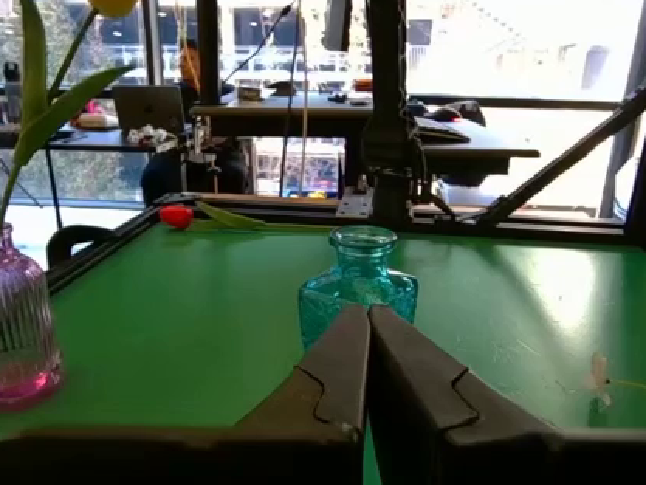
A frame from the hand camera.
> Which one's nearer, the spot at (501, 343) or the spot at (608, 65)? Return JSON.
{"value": "spot at (501, 343)"}
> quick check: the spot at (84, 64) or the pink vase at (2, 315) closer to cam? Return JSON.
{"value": "pink vase at (2, 315)"}
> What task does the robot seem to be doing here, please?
It seems to be arranging flowers in glass vases on a table.
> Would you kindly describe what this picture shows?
A dark two-fingered gripper reaches over a green tabletop with a teal glass vase, a pink ribbed vase holding a yellow flower, and a red tulip lying near the far edge, with desks and large windows behind.
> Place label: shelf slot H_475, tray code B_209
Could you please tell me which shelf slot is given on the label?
H_475
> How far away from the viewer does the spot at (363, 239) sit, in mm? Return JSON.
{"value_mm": 348}
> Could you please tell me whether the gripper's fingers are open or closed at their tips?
Closed at the tips
